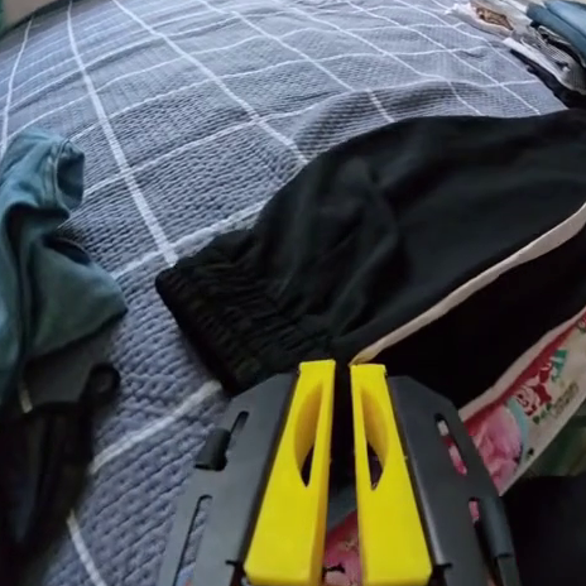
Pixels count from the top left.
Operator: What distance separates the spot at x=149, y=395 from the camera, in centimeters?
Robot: 30.6 centimeters
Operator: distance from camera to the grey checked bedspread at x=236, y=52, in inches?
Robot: 28.3 inches
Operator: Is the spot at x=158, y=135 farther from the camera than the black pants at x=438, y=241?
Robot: yes
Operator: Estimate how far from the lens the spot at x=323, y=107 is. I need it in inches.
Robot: 21.8 inches
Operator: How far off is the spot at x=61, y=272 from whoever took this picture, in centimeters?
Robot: 30.9 centimeters
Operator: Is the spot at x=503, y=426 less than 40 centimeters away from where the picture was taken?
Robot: yes
